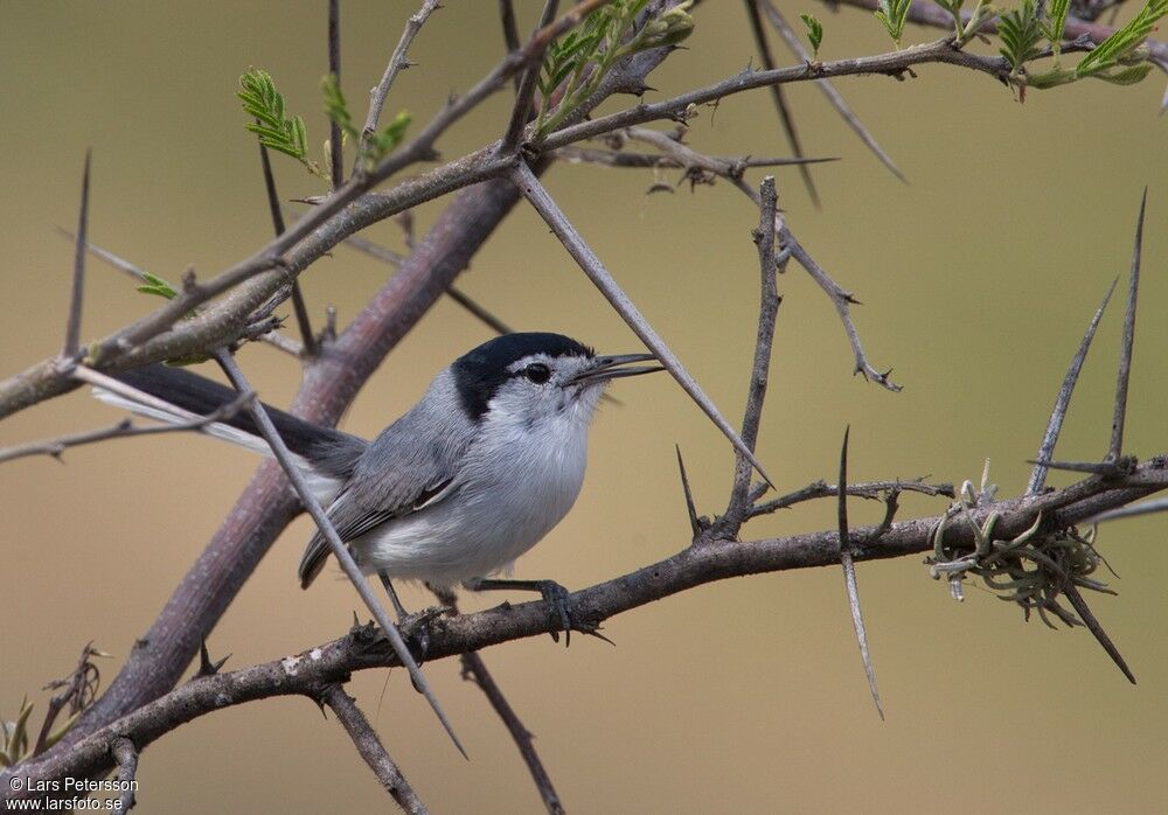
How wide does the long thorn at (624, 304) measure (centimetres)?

About 0.3 cm.

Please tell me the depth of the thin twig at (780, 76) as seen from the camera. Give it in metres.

About 0.309 m.

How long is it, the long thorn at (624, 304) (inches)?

About 2.7 in.

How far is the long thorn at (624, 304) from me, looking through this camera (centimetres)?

About 30.0 cm.

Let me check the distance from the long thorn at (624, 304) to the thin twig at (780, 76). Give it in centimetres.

About 4.8 cm.

